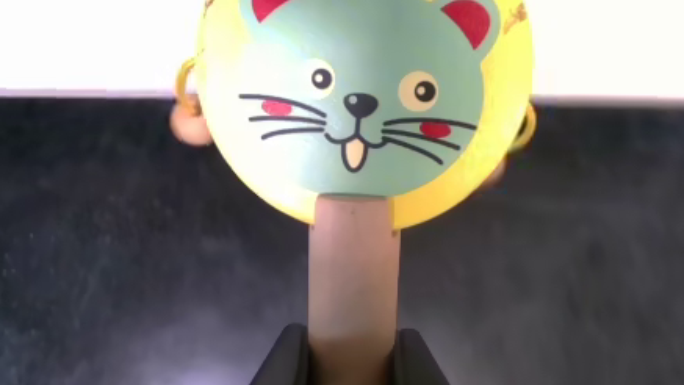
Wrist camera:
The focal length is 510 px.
- Find the depth of the point at 66,125. Give it in centimetres. A rough figure will do. Format: JSON
- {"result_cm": 25}
- Looking at this photo, is the point at 266,163 farther from the camera than the point at 600,269? Format: JSON
- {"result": false}
- what depth is the point at 19,324 at
Give it in centimetres. A rough figure will do. Format: JSON
- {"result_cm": 25}
- The point at 360,80 or the point at 493,188, which one's closer? Format: JSON
- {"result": "point at 360,80"}
